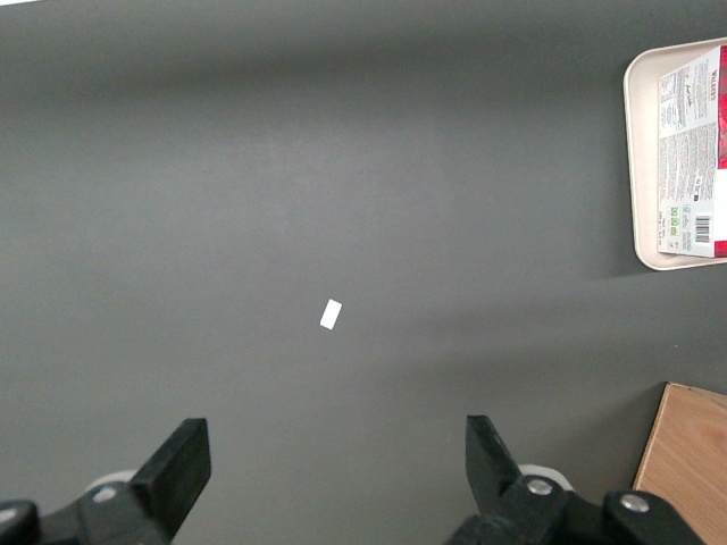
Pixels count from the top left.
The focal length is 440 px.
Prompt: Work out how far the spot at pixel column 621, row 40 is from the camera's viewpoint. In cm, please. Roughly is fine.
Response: 52 cm.

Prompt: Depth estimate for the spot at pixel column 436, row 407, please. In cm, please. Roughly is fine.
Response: 59 cm.

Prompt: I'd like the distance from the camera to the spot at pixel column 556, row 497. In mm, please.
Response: 93 mm.

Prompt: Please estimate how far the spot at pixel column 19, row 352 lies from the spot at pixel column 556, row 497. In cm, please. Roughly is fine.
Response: 71 cm.

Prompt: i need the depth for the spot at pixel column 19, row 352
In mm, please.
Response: 591 mm.

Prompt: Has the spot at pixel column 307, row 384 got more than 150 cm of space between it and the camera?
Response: No.

